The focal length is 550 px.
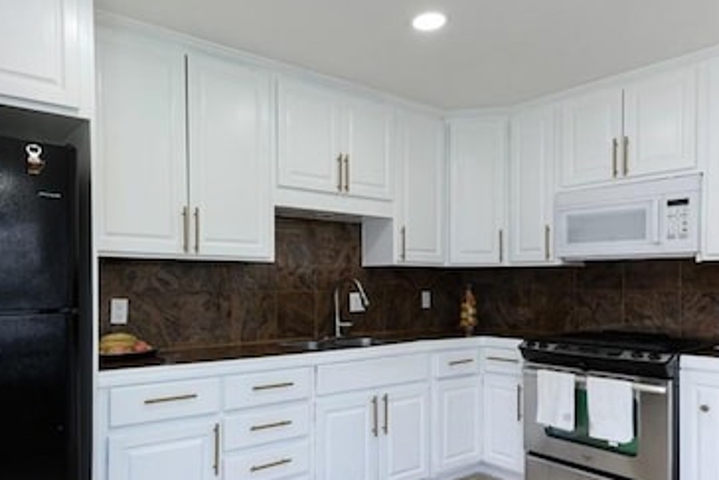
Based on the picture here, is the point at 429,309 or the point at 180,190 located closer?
the point at 180,190

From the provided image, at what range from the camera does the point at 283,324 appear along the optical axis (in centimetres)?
323

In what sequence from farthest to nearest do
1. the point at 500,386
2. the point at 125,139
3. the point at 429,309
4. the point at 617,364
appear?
1. the point at 429,309
2. the point at 500,386
3. the point at 617,364
4. the point at 125,139

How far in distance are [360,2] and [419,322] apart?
233 cm

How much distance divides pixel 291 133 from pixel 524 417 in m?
2.08

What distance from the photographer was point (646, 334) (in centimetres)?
321

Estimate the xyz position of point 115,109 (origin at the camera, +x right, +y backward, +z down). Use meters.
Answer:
(-1.05, -2.33, -0.55)

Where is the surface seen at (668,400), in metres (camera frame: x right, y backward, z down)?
(1.45, -2.65, 0.76)

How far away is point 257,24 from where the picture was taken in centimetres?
248

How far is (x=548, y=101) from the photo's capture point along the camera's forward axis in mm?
3554

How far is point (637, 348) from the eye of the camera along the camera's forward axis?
2.77 metres

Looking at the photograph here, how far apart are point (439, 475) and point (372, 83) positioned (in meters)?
2.32

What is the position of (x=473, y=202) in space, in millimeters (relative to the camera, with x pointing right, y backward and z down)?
(738, -3759, -234)

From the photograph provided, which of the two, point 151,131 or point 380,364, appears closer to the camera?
point 151,131

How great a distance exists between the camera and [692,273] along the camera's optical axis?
10.7 ft

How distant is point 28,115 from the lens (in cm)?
195

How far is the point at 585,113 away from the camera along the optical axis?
338 centimetres

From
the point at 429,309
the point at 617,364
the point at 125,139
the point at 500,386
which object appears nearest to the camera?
the point at 125,139

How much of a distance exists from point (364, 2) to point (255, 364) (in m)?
1.58

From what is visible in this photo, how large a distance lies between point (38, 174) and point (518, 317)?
10.7ft

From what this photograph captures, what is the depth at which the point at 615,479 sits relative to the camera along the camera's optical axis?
2.80 meters

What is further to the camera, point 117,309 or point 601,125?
point 601,125

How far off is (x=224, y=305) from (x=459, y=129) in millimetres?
1954
